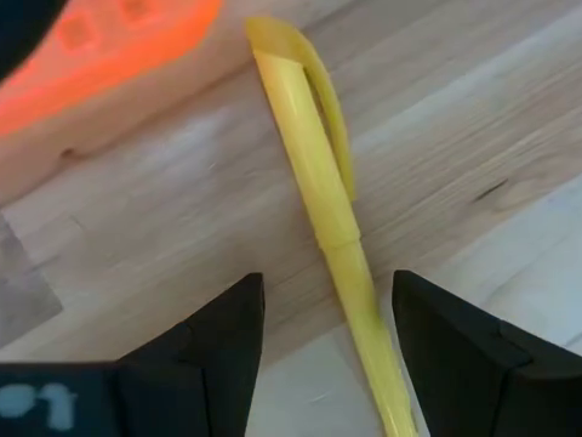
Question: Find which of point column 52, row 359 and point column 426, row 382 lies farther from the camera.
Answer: point column 52, row 359

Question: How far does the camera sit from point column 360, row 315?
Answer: 0.109 metres

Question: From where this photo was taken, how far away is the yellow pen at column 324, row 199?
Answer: 0.106 metres

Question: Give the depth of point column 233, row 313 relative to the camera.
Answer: 0.078 metres

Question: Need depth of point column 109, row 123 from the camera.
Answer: 0.108 metres

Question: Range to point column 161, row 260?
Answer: 0.111 metres

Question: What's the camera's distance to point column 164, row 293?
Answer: 0.111 metres

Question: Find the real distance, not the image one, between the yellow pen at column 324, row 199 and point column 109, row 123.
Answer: 0.062 metres

